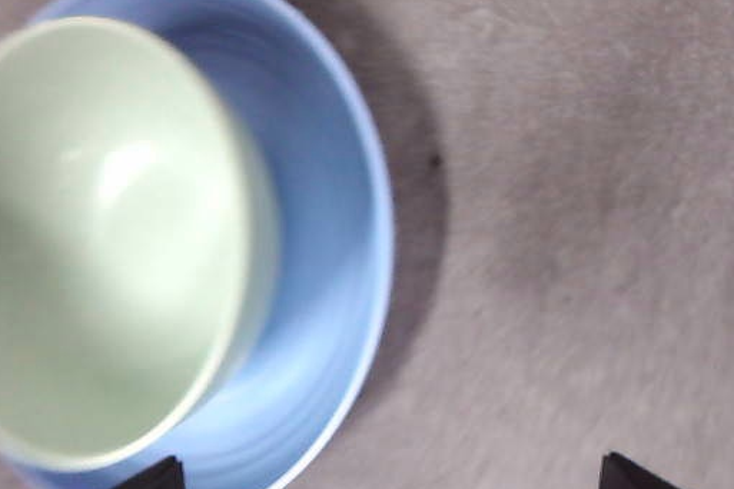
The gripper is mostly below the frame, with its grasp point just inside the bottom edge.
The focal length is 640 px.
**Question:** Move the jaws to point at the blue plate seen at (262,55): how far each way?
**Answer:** 0.045 metres to the left, 0.077 metres up.

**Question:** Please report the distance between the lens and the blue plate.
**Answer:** 0.224 metres.

